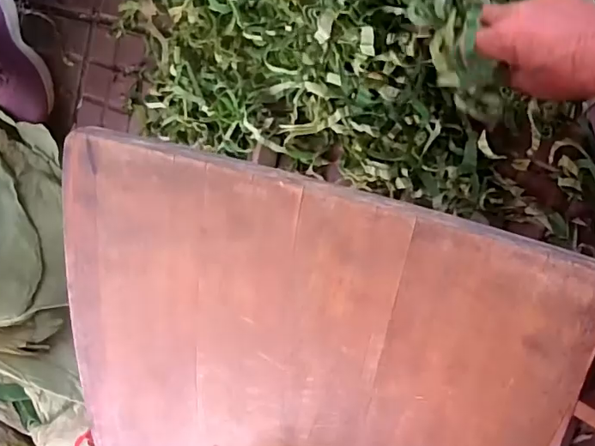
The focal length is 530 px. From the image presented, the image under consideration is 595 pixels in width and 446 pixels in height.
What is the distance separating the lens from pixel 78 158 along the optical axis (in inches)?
11.97

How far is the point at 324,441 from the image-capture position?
1.027ft

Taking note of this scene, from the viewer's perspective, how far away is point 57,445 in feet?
2.551

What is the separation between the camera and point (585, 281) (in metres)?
0.226

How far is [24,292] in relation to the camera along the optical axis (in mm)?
658

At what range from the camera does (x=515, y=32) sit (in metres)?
0.296

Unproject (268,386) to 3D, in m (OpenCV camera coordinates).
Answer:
(-0.020, 0.098, 0.312)

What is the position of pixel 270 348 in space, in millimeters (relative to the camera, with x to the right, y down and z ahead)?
(-17, 72, 300)

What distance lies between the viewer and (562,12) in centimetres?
28.4

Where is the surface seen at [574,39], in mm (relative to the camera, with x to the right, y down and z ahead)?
(160, -116, 274)

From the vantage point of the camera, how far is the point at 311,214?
0.863ft

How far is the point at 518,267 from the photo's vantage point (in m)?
0.236
